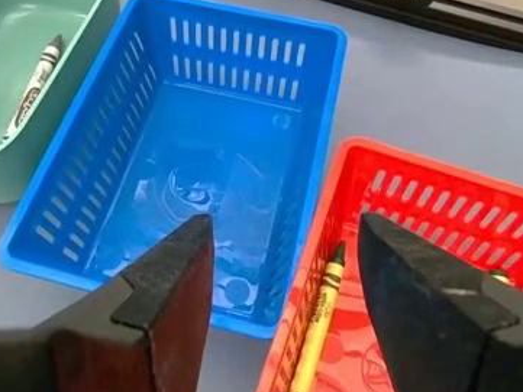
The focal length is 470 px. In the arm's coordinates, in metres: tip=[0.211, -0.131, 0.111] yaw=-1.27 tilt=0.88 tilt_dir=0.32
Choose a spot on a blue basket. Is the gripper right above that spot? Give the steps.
Blue basket: pixel (183, 152)
Spot straight below the gripper: (282, 302)
Error right in the image ≈ -0.049 m
Error up in the image ≈ 0.093 m
Image right, in the arm's axes = (cos(yaw), sin(yaw)) = (cos(-1.27), sin(-1.27)) = (0.296, -0.955)
Image up, in the arm's axes = (-sin(yaw), cos(yaw)) = (0.955, 0.296)
Move = error right * image right + error up * image up = -0.049 * (0.296, -0.955) + 0.093 * (0.955, 0.296) = (0.074, 0.074) m
New position = tip + move = (0.211, -0.131) + (0.074, 0.074) = (0.285, -0.057) m
Distance to move = sqrt(0.074^2 + 0.074^2) = 0.105 m
Lined up (within 0.02 m)? 0.105 >= 0.02, so no
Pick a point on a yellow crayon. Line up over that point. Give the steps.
Yellow crayon: pixel (319, 321)
Spot straight below the gripper: (282, 302)
Error right in the image ≈ 0.018 m
Error up in the image ≈ 0.002 m
Image right, in the arm's axes = (cos(yaw), sin(yaw)) = (cos(-1.27), sin(-1.27)) = (0.296, -0.955)
Image up, in the arm's axes = (-sin(yaw), cos(yaw)) = (0.955, 0.296)
Move = error right * image right + error up * image up = 0.018 * (0.296, -0.955) + 0.002 * (0.955, 0.296) = (0.007, -0.017) m
New position = tip + move = (0.211, -0.131) + (0.007, -0.017) = (0.218, -0.148) m
Distance to move = sqrt(0.007^2 + (-0.017)^2) = 0.018 m
Lined up to begin with (within 0.02 m)? 0.018 < 0.02, so yes
